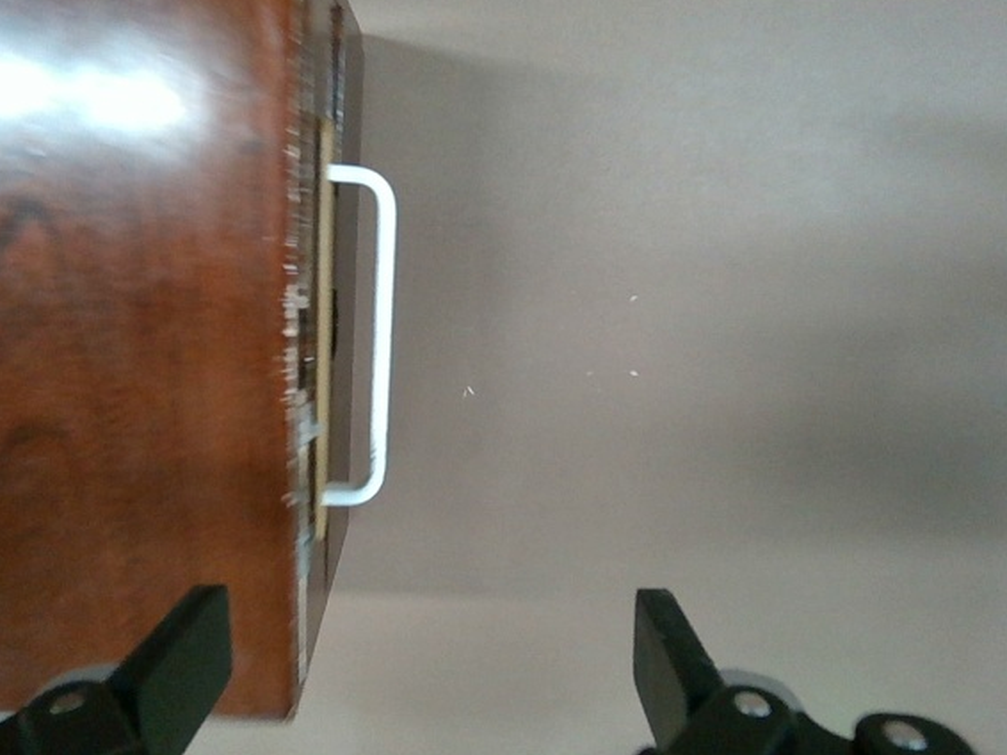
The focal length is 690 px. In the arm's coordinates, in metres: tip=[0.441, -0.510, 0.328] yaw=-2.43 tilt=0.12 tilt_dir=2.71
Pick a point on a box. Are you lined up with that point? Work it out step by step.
Box: at (98, 287)
Going straight down, the gripper lands at: (437, 359)
Offset right in the image ≈ -0.129 m
Offset up in the image ≈ 0.073 m
Image right, in the arm's axes = (cos(yaw), sin(yaw)) = (cos(-2.43), sin(-2.43)) = (-0.757, -0.653)
Image up, in the arm's axes = (-sin(yaw), cos(yaw)) = (0.653, -0.757)
Move = offset right × image right + offset up × image up = -0.129 × (-0.757, -0.653) + 0.073 × (0.653, -0.757) = (0.145, 0.029) m
New position = tip + move = (0.441, -0.510) + (0.145, 0.029) = (0.586, -0.481) m
Distance to move = √(0.145² + 0.029²) = 0.148 m
Lined up (within 0.02 m)? 0.148 ≥ 0.02, so no
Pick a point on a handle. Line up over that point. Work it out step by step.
Handle: at (383, 342)
Going straight down, the gripper lands at: (437, 359)
Offset right in the image ≈ -0.025 m
Offset up in the image ≈ 0.039 m
Image right, in the arm's axes = (cos(yaw), sin(yaw)) = (cos(-2.43), sin(-2.43)) = (-0.757, -0.653)
Image up, in the arm's axes = (-sin(yaw), cos(yaw)) = (0.653, -0.757)
Move = offset right × image right + offset up × image up = -0.025 × (-0.757, -0.653) + 0.039 × (0.653, -0.757) = (0.044, -0.013) m
New position = tip + move = (0.441, -0.510) + (0.044, -0.013) = (0.485, -0.523) m
Distance to move = √(0.044² + (-0.013)²) = 0.046 m
Lined up already (within 0.02 m)? 0.046 ≥ 0.02, so no
